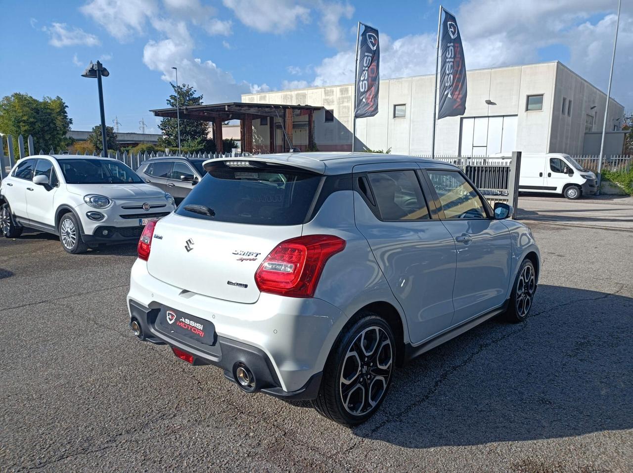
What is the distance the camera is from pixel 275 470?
2.58 metres

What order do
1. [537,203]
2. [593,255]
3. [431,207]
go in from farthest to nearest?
1. [537,203]
2. [593,255]
3. [431,207]

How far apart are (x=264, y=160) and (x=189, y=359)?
1.39m

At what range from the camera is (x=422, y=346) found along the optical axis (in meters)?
3.50

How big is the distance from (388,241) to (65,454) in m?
2.29

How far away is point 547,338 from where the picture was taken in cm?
459

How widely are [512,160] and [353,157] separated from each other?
1157cm

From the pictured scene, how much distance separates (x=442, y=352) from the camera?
423cm

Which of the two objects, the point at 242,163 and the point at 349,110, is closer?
the point at 242,163

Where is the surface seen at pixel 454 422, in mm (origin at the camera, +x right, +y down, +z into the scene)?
(897, 1211, 3080)

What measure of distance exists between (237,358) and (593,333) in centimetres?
381

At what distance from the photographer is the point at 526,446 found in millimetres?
2836

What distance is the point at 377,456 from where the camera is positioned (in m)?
2.72

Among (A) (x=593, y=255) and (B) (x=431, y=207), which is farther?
(A) (x=593, y=255)

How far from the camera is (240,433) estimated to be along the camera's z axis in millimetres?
2922

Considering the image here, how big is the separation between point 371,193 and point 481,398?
5.50 feet

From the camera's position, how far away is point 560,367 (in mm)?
3918

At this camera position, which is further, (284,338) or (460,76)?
(460,76)

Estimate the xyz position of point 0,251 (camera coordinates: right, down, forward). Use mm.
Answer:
(-5600, 263, 8391)

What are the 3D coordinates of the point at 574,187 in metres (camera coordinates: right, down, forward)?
(12.25, -2.34, 22.42)

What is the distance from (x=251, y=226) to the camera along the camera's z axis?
291 cm

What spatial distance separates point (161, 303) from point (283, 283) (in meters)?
1.02

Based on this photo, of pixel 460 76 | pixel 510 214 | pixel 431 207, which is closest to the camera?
pixel 431 207
